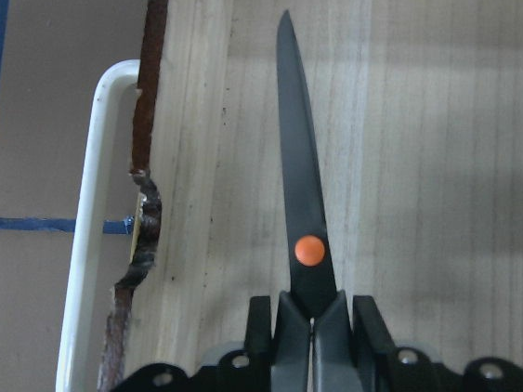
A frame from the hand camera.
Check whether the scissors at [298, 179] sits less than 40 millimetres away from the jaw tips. no
